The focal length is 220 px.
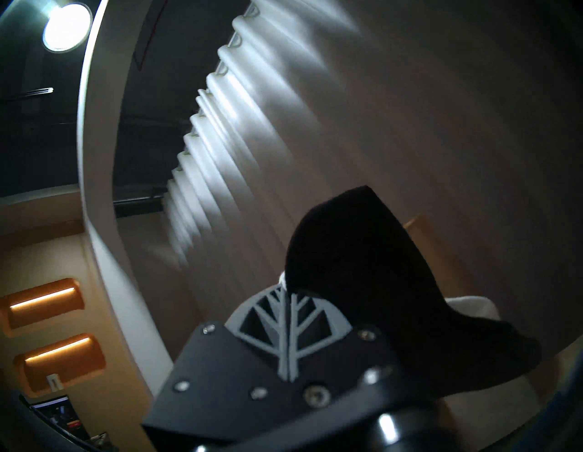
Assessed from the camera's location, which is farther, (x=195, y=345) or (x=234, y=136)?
(x=234, y=136)

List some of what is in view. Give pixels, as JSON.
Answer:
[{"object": "black sock", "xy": [362, 252]}]

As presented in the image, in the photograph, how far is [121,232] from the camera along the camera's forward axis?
7.825 feet

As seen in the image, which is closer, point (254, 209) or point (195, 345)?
point (195, 345)

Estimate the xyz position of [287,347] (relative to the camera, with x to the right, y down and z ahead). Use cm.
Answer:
(0.0, 4.2, 7.3)

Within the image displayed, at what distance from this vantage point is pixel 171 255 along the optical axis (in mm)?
2564

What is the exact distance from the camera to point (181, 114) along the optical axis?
127.95 inches

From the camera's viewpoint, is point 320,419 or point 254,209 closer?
point 320,419

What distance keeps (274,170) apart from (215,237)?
893 mm

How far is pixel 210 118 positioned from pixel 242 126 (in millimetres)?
374

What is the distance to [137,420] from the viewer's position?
4.543 ft

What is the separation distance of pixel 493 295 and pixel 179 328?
8.343 feet

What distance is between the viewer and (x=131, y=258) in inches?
90.48

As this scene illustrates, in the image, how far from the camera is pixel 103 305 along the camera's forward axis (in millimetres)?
1766

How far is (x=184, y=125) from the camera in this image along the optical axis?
3374 mm

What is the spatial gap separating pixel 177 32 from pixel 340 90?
2569mm

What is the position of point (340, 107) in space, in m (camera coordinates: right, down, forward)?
(0.254, -0.564, 1.030)

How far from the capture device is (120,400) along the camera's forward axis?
1407mm
